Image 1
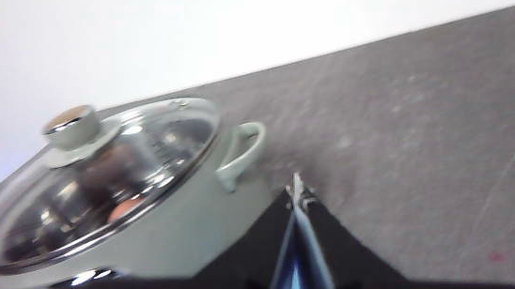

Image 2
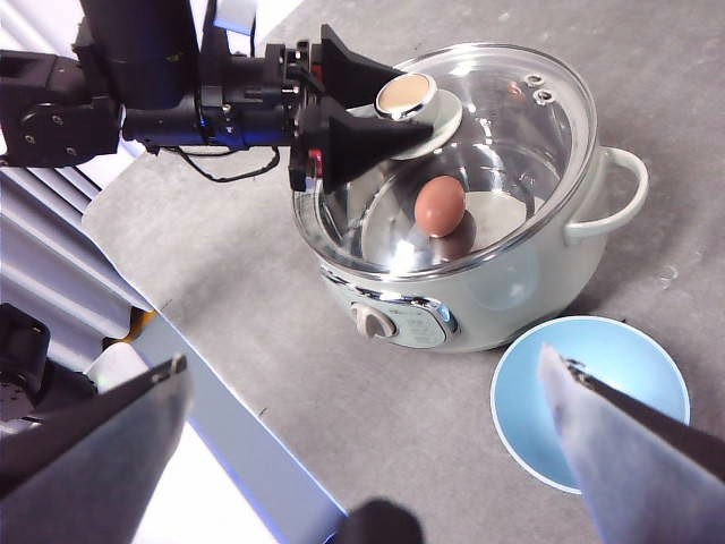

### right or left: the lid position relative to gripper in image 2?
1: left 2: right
2

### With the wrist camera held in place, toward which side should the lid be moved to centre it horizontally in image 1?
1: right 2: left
1

